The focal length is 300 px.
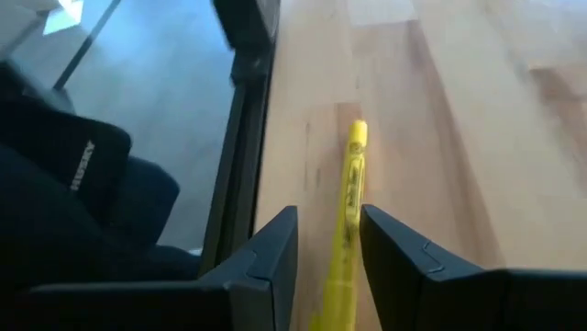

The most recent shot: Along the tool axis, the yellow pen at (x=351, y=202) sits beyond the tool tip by 0.9 cm.
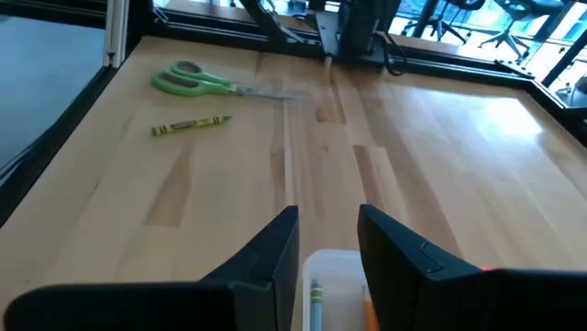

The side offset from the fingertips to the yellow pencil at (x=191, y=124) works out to 13.6 cm to the left.
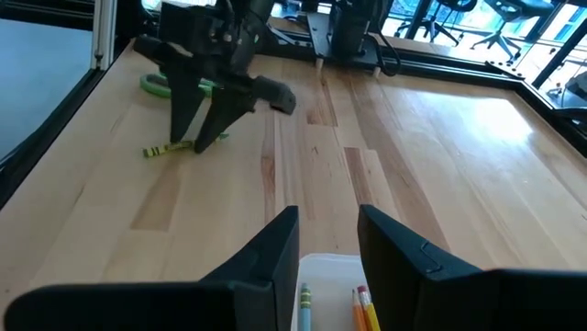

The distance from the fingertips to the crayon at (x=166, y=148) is 25.8 cm.
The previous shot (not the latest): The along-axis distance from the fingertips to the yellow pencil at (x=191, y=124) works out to 24.1 cm.
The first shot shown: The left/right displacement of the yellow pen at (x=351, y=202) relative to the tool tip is 1.0 cm to the right.
